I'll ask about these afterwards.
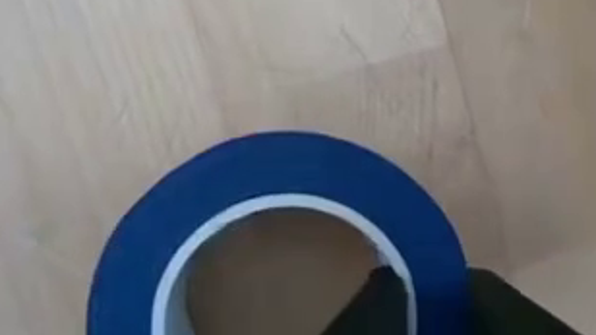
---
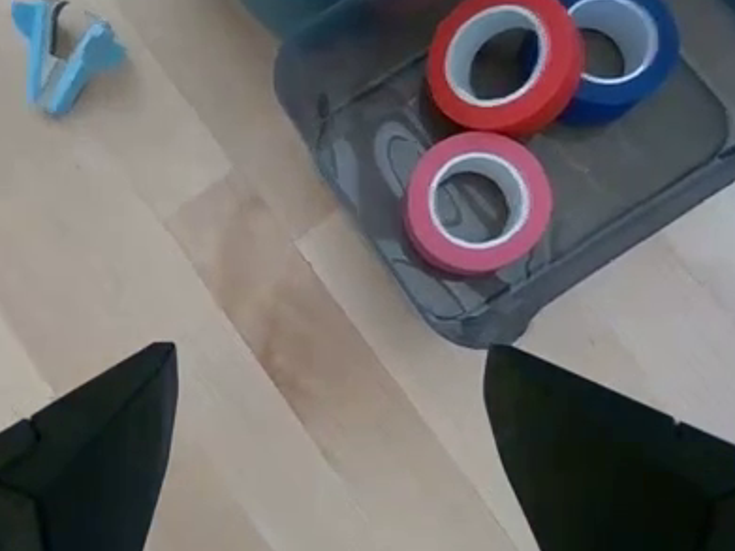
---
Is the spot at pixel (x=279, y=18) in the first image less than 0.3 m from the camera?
Yes
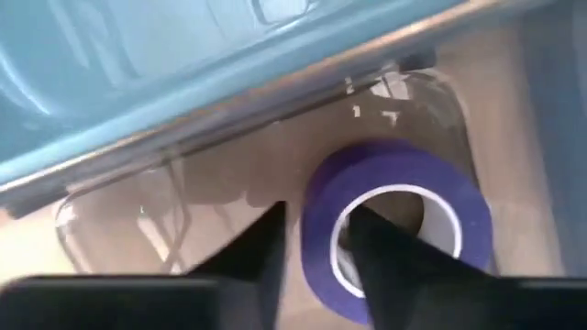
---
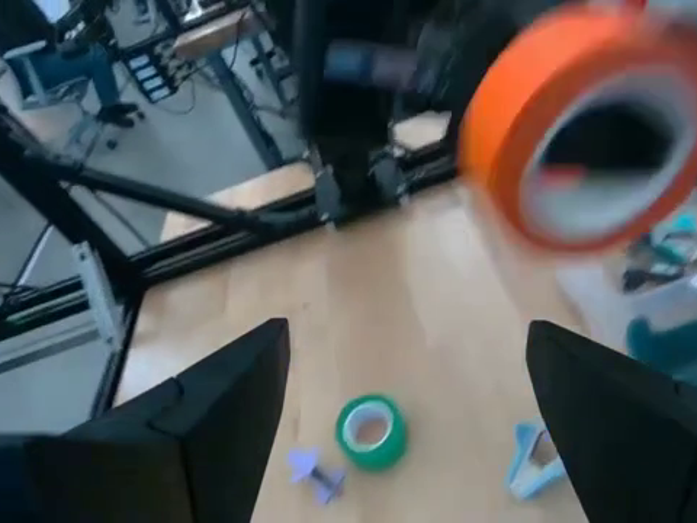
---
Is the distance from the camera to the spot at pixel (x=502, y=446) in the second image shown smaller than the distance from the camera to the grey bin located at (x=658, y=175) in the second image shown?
Yes
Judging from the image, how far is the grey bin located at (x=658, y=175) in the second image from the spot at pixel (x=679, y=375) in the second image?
0.093 m
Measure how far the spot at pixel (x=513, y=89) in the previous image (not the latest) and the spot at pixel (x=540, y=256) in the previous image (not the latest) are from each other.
0.067 m
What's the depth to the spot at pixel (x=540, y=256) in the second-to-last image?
0.116 m
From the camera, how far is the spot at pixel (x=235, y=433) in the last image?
0.076 m
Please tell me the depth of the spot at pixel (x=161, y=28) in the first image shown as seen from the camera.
0.125 m
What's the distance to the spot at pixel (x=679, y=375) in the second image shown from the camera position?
0.302 m
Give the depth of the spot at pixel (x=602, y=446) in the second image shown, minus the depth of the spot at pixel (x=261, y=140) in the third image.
-0.036 m
